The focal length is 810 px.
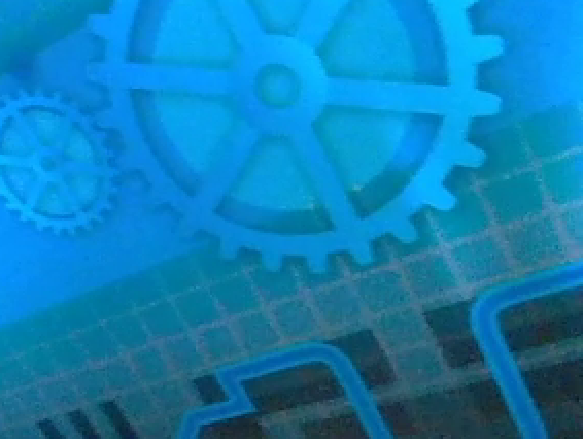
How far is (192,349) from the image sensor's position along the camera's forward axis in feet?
2.250

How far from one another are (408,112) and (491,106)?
5.1 cm

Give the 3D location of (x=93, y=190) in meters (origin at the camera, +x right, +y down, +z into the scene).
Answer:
(-0.161, -0.023, 0.645)

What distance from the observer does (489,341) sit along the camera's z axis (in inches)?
24.00

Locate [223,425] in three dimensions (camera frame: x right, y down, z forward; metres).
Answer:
(-0.061, 0.185, 0.712)

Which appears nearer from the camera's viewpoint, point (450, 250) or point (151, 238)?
point (450, 250)

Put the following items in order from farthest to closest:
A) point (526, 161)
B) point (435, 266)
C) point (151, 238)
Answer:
point (151, 238)
point (435, 266)
point (526, 161)

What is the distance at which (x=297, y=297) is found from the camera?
63.8 cm

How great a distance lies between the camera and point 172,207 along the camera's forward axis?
0.633 meters

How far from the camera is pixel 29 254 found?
0.690 m

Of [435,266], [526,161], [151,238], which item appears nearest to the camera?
[526,161]

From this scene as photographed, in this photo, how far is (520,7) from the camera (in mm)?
512

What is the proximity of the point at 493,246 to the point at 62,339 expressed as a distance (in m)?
0.387

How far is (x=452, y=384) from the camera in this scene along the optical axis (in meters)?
0.632

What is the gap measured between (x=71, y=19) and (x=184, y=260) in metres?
0.204

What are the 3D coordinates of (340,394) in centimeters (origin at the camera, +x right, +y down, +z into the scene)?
(4.0, 14.4, 66.4)

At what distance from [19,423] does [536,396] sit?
0.494 meters

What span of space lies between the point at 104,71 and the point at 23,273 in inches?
8.37

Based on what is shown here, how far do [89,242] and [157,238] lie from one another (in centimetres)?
6.5

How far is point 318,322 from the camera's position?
0.642 m

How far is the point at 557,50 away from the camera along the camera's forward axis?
0.517 m

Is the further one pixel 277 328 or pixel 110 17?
pixel 277 328
